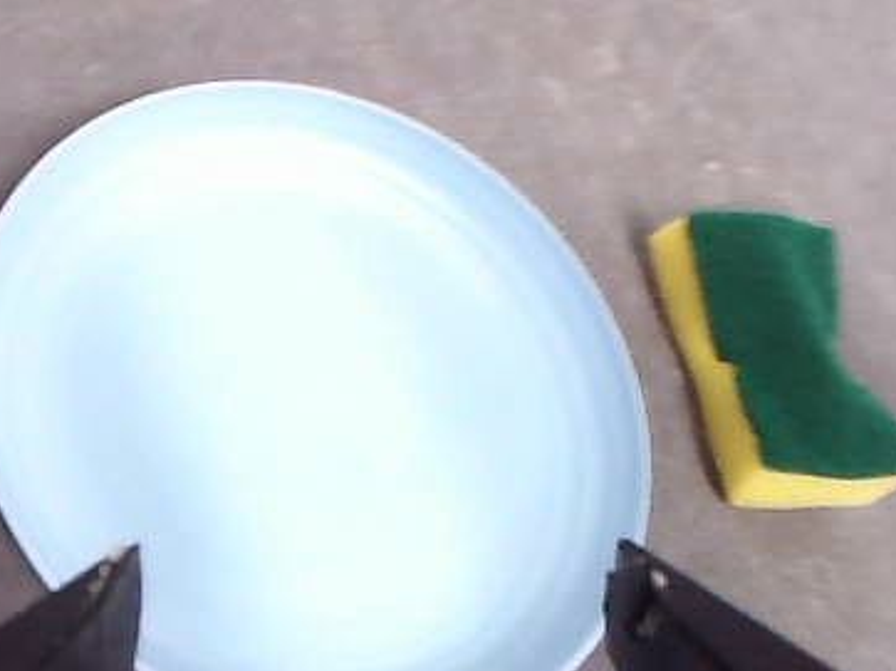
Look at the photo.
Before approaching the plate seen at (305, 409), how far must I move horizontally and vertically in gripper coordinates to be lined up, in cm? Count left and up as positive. (+2.1, -6.1)
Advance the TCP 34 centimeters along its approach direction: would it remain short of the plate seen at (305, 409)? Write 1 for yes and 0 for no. 0
